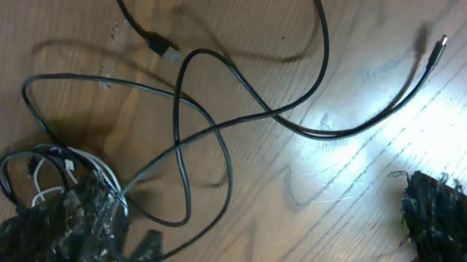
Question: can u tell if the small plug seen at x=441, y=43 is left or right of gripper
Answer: Easy: right.

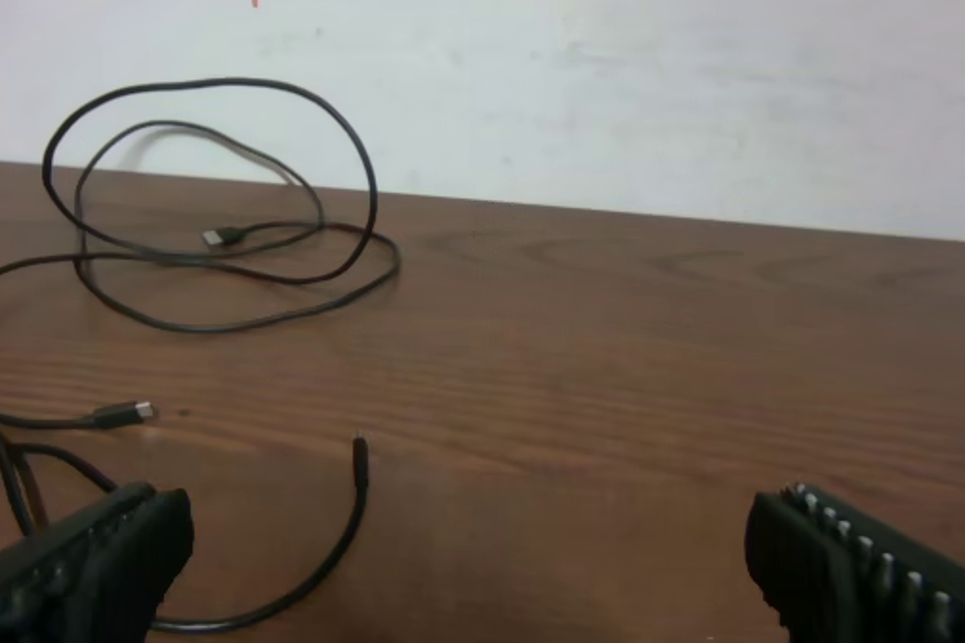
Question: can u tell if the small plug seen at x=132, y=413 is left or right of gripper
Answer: Easy: left.

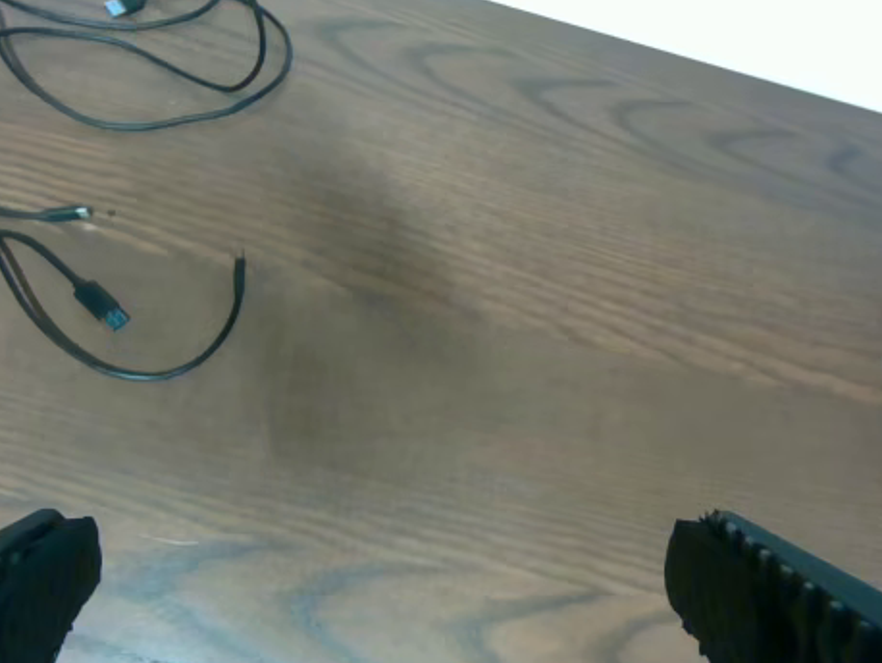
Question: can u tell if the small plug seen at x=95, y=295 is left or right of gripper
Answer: Easy: left.

